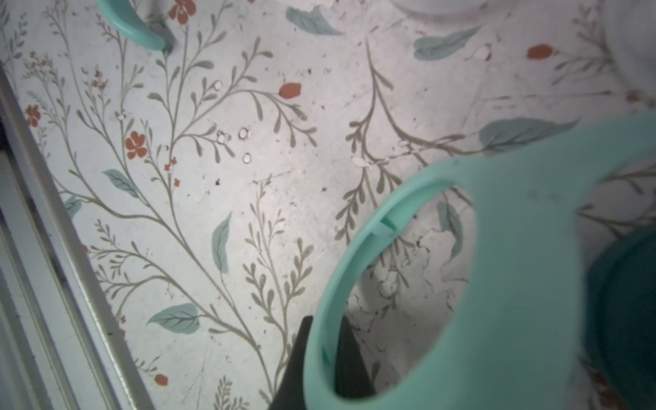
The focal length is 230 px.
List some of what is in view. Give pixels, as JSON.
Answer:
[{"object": "held handle", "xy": [497, 265]}]

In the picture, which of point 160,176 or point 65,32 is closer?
point 160,176

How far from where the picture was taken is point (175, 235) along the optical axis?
0.405ft

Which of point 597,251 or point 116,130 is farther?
point 116,130

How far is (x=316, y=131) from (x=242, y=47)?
59mm

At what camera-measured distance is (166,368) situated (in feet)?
0.40

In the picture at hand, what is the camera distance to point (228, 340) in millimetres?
114

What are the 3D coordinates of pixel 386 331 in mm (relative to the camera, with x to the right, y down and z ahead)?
(26, 51, 96)

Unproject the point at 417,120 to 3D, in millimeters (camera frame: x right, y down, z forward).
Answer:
(39, -31, 96)

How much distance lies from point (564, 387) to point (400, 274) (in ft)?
0.21

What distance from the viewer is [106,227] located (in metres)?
0.14

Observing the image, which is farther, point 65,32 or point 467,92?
point 65,32

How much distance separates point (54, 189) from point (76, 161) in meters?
0.03

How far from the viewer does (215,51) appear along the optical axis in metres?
0.12

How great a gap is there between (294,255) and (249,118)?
0.220 ft

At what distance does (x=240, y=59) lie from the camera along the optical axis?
0.384 ft

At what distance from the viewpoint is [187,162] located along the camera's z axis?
12.3 centimetres

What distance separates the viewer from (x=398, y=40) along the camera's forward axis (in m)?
0.10
